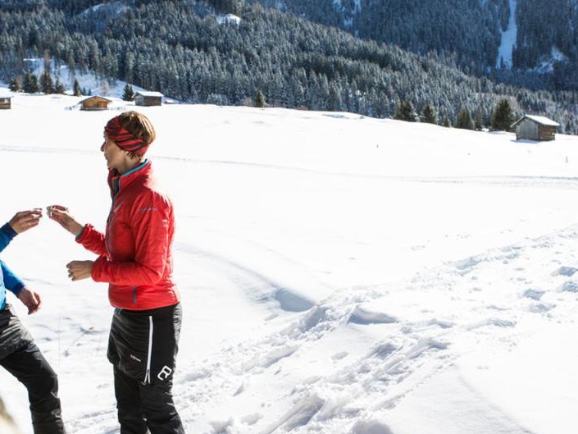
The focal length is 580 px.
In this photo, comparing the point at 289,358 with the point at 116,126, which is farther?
the point at 289,358

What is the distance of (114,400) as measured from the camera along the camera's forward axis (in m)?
4.80

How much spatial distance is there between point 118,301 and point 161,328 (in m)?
0.29

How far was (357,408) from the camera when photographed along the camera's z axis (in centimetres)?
403

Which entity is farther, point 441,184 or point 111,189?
point 441,184

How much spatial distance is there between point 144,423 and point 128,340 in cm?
60

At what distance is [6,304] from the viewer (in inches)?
136

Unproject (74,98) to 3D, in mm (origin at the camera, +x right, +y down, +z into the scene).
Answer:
(-19894, -11006, 52173)

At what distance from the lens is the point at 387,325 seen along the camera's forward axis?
5.17m

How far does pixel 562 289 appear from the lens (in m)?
5.86

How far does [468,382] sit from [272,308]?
2939mm

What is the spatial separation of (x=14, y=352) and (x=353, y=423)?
2212 millimetres

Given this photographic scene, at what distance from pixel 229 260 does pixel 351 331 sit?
3.15 m

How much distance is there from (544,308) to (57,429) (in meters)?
4.14

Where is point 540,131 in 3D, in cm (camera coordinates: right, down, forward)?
(1774, -605, 4244)

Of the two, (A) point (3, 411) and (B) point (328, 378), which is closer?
(A) point (3, 411)

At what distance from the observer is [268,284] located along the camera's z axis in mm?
7097

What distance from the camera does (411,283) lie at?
21.7ft

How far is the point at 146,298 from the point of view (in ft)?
10.4

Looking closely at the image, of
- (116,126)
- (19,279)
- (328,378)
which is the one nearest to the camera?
(116,126)

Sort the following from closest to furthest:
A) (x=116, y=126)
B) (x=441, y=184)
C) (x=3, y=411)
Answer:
1. (x=3, y=411)
2. (x=116, y=126)
3. (x=441, y=184)

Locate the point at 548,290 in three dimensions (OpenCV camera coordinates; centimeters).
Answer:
(250, 72, 580)

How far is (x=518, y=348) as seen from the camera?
440 cm
